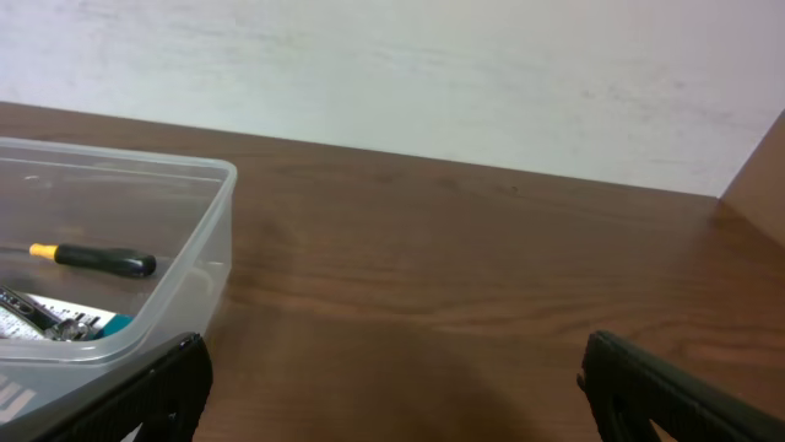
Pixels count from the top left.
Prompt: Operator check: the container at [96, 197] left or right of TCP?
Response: left

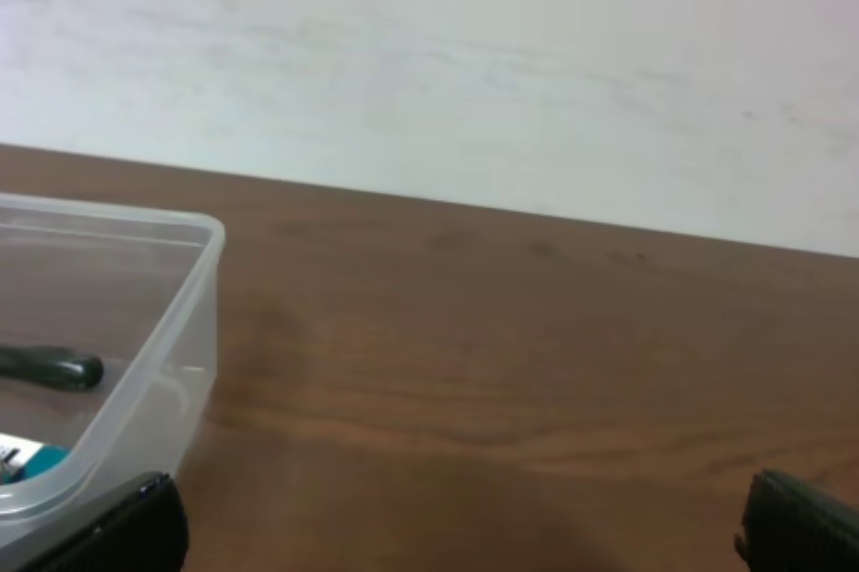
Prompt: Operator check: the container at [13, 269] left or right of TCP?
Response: left

